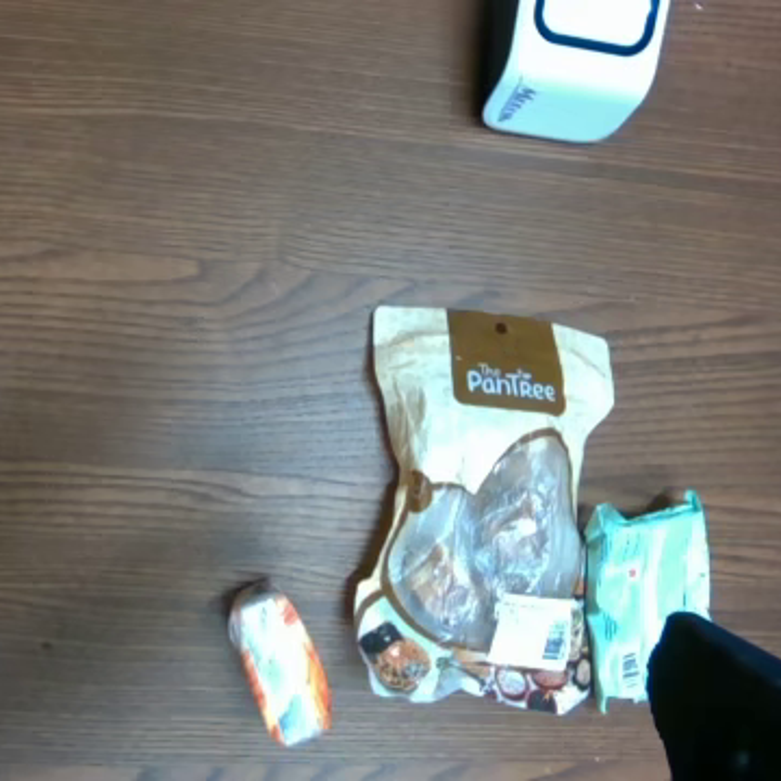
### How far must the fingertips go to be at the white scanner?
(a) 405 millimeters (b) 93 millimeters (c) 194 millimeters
(a) 405 millimeters

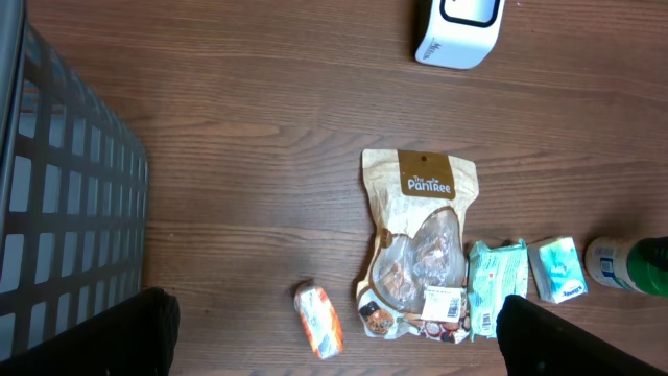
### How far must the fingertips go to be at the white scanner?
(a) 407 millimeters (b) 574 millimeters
(a) 407 millimeters

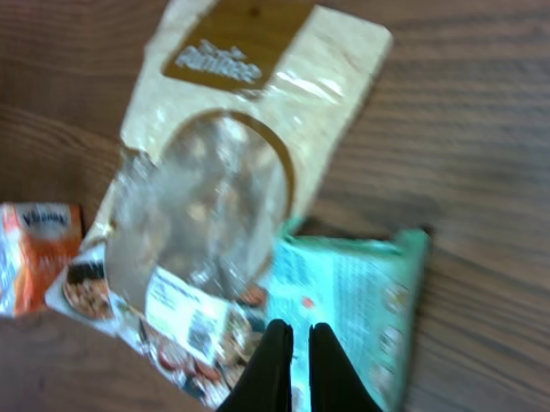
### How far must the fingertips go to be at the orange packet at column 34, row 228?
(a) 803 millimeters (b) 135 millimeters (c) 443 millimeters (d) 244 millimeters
(d) 244 millimeters

